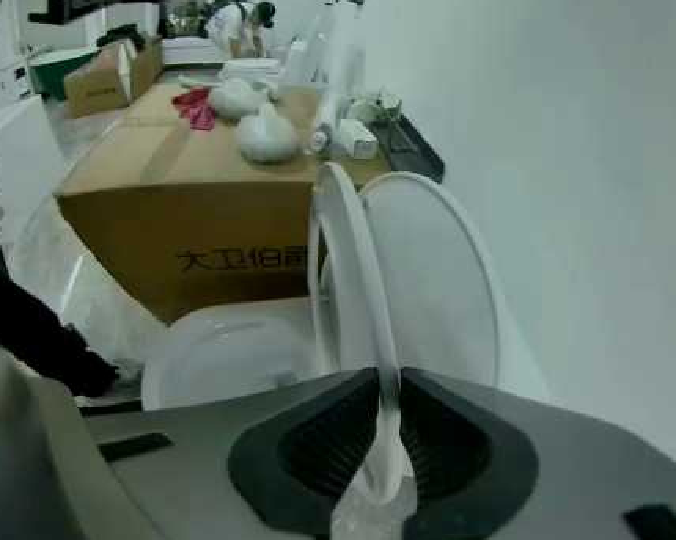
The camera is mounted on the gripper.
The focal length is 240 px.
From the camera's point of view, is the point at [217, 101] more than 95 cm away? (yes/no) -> No.
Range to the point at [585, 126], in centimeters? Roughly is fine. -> ~16 cm.
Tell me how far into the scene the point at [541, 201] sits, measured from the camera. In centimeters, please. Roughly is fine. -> ~25 cm.
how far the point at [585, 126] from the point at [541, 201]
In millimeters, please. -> ~125 mm.
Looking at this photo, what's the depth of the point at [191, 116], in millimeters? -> ~508 mm.
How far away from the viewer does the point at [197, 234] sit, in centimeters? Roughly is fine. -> ~48 cm.
